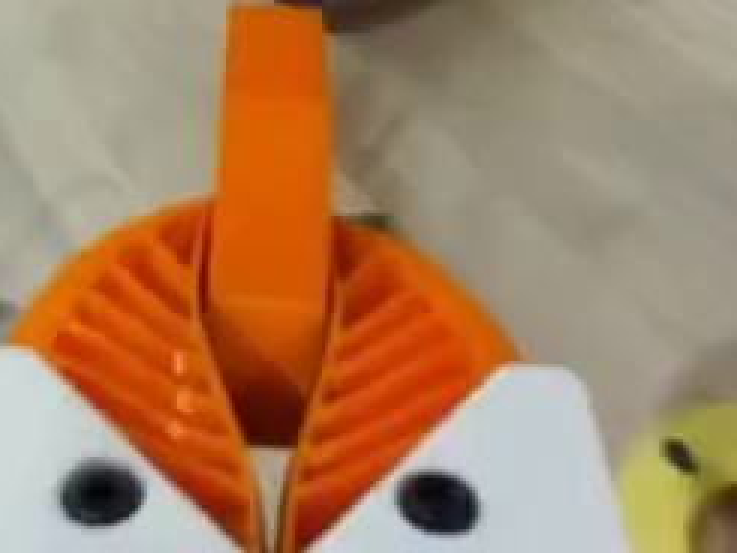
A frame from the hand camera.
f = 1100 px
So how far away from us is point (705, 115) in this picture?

47.2cm

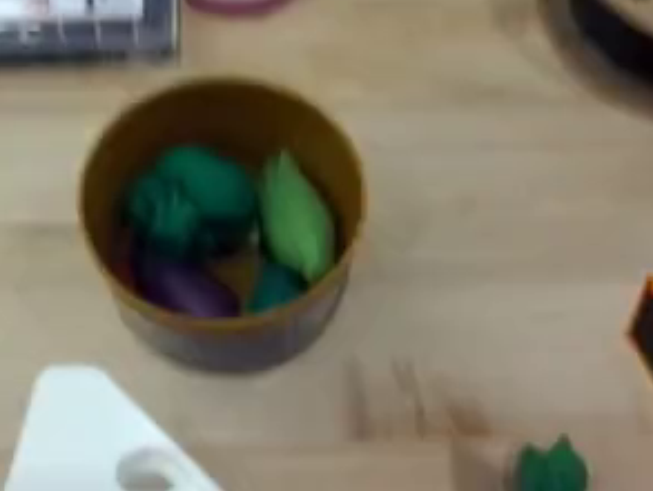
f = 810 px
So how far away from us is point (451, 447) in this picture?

43.6cm

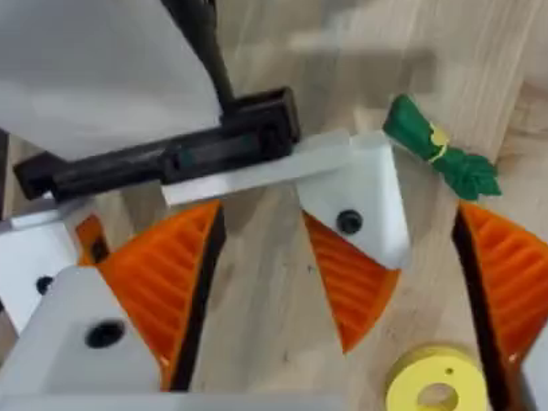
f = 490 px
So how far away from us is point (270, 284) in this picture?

40.4cm

